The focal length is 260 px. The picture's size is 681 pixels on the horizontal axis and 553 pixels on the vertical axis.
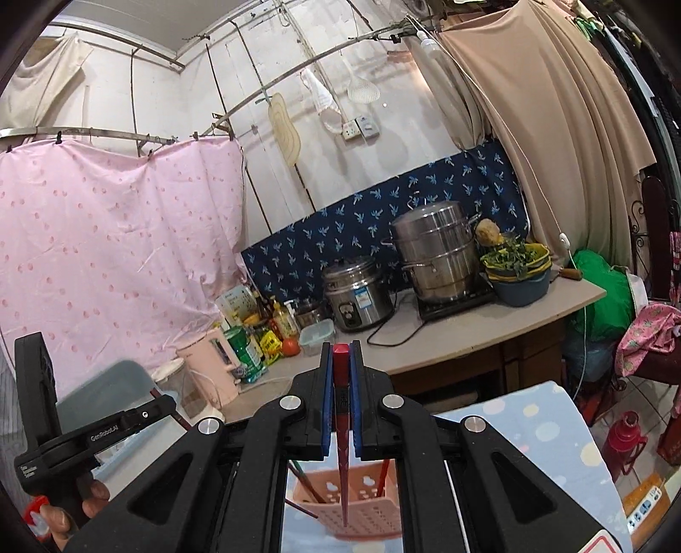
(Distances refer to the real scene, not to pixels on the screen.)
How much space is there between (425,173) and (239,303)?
109.8cm

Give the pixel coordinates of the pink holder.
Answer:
(362, 506)

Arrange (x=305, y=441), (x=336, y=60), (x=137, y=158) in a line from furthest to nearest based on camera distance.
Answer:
(x=336, y=60)
(x=137, y=158)
(x=305, y=441)

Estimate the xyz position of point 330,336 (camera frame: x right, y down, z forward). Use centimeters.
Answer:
(-4.5, 19.0, 97.9)

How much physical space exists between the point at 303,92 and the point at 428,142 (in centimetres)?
73.1

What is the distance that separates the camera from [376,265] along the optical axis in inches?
41.88

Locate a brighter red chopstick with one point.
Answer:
[341, 409]

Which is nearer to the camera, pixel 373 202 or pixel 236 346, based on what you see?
pixel 236 346

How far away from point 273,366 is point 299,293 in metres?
0.481

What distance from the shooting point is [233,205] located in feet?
4.238

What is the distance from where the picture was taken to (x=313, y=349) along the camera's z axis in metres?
0.982

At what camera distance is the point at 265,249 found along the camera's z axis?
134.8 centimetres

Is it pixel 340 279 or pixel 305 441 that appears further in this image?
pixel 340 279

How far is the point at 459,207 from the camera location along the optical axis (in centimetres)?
79.4

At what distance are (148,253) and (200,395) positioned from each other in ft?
1.844

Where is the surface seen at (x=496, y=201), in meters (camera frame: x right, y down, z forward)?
(0.667, -0.367, 0.963)

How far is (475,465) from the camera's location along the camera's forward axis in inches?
1.93

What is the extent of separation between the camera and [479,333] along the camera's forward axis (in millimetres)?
680

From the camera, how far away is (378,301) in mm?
1026
